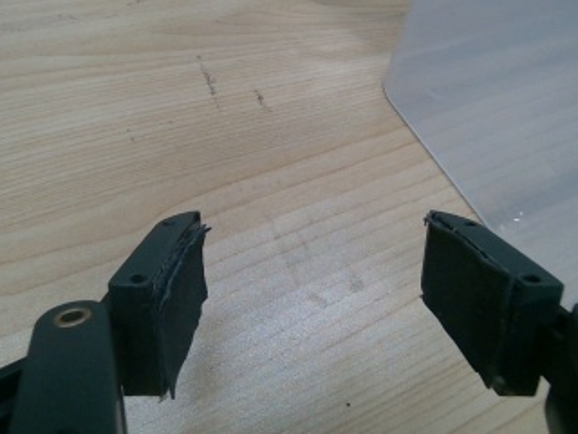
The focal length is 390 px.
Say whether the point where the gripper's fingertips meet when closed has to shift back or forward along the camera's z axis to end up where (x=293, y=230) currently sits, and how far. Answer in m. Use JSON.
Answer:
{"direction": "forward", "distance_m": 0.045}

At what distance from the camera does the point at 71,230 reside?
14.8 cm

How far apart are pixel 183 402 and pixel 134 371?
0.206 ft

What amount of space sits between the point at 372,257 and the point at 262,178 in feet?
0.19

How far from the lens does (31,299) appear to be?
13.3 centimetres

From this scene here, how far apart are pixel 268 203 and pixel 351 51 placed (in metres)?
0.11

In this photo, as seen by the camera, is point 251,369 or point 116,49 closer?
point 251,369

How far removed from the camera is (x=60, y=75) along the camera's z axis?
0.19m

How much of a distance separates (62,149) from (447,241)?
15.7 centimetres

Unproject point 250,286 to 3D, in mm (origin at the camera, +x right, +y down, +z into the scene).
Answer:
(-15, 26, 146)

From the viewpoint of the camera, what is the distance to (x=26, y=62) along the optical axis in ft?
0.61

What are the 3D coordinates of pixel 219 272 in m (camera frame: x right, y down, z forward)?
(-0.026, 0.021, 0.147)

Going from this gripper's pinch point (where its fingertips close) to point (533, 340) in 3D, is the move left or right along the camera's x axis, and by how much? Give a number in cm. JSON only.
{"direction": "right", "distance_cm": 3.9}

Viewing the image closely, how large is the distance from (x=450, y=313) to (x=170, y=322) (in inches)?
2.43

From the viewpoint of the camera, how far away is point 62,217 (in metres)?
0.15

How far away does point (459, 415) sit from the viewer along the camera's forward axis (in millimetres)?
132

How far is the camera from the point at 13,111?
0.17 meters

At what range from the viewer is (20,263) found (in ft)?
0.46

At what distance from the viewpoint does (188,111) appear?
0.602 feet

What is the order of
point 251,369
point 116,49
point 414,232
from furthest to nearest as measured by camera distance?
1. point 116,49
2. point 414,232
3. point 251,369

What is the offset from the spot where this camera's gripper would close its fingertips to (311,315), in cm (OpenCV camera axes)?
(0.3, 2.8, 2.9)

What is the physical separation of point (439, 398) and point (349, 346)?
34mm

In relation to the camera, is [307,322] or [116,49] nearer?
[307,322]

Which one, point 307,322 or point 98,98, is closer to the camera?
point 307,322

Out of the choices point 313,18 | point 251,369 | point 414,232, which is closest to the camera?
point 251,369

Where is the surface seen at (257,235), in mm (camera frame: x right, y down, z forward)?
(-13, 8, 156)

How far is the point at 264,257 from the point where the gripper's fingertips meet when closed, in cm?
4.2
